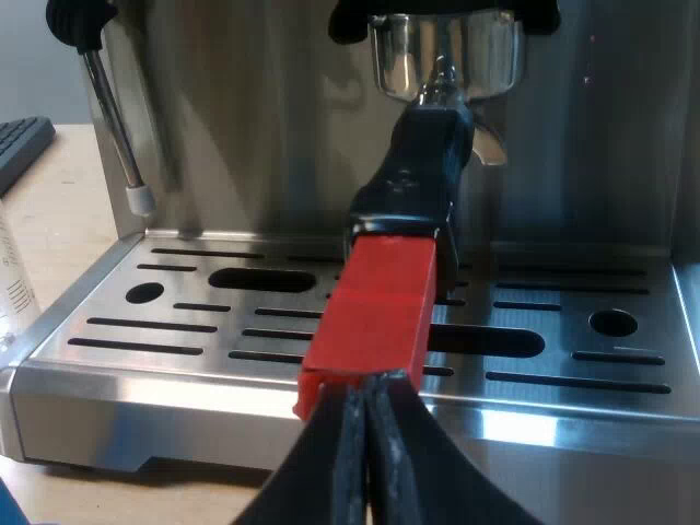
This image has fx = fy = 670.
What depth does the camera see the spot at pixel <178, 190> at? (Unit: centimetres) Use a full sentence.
The camera sees the spot at pixel <178, 190> at a depth of 36.9 centimetres.

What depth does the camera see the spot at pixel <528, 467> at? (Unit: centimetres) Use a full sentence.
The camera sees the spot at pixel <528, 467> at a depth of 24.6 centimetres.

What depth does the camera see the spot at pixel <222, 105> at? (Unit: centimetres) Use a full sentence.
The camera sees the spot at pixel <222, 105> at a depth of 33.6 centimetres.

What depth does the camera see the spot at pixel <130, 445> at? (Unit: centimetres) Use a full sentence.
The camera sees the spot at pixel <130, 445> at a depth of 28.8 centimetres.

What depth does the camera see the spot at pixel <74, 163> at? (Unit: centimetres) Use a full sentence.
The camera sees the spot at pixel <74, 163> at a depth of 64.5 centimetres.

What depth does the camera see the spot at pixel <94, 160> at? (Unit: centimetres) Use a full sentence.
The camera sees the spot at pixel <94, 160> at a depth of 64.9 centimetres.

